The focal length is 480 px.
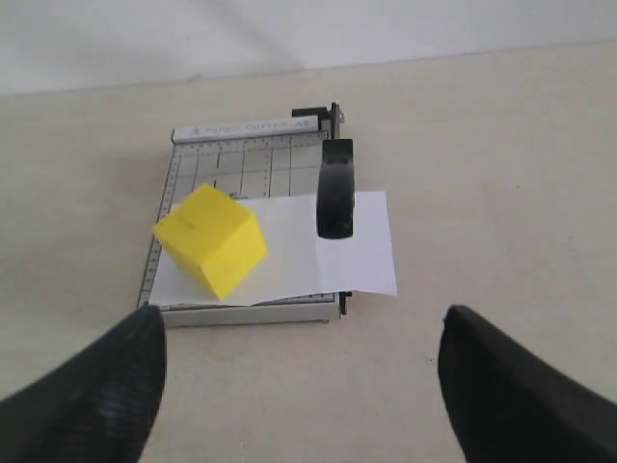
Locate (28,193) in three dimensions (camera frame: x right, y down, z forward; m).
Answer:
(-0.325, -0.014, 0.568)

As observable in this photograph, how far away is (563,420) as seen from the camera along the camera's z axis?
7.1cm

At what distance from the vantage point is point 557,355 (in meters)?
0.383

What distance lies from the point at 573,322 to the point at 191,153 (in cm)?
39.5

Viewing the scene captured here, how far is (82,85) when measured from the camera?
674mm

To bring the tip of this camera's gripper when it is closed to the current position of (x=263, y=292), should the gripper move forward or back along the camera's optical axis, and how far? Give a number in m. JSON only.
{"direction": "forward", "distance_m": 0.284}

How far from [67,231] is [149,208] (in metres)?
0.092

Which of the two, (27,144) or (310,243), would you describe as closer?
(310,243)

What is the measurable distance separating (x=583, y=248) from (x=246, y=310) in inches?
12.00

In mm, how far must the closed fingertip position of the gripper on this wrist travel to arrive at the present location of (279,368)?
304

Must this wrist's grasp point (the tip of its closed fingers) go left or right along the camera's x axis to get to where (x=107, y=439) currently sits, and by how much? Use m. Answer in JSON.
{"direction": "left", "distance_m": 0.036}

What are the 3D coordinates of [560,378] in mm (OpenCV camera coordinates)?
(46, 31, 86)

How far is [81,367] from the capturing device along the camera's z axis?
0.282 ft

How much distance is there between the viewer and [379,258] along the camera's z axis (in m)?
0.414

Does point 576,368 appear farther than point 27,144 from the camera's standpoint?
No

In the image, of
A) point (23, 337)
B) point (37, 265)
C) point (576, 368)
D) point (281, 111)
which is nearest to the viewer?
point (576, 368)

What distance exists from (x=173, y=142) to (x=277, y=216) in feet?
0.536

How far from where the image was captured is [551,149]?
499mm

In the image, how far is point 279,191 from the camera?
469 millimetres

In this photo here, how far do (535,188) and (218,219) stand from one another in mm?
312

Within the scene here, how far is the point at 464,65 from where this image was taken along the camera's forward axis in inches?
23.45

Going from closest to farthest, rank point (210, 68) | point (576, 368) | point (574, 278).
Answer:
point (576, 368) → point (574, 278) → point (210, 68)

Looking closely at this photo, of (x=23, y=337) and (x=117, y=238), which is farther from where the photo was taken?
(x=117, y=238)

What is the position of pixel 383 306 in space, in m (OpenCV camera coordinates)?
(0.071, 0.090, 0.425)

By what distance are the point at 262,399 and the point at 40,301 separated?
251 millimetres

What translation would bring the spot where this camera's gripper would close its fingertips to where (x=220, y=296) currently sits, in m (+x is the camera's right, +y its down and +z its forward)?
(-0.071, 0.043, 0.283)

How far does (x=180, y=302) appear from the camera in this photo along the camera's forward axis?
411 mm
